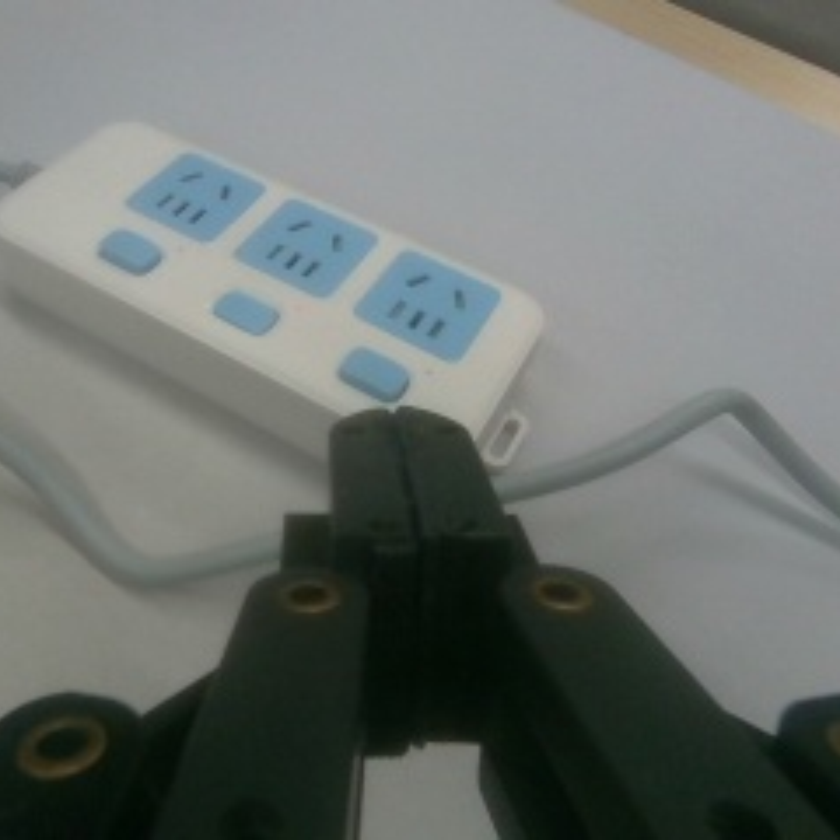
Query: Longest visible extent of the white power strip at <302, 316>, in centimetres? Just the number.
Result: 17.6
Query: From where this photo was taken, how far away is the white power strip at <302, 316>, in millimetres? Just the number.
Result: 218
